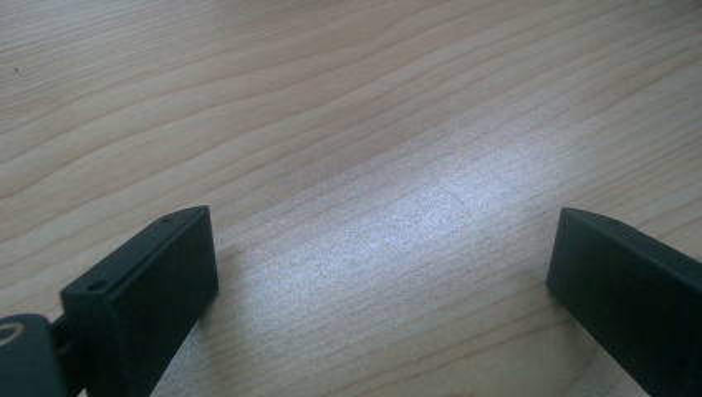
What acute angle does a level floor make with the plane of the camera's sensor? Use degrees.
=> 26
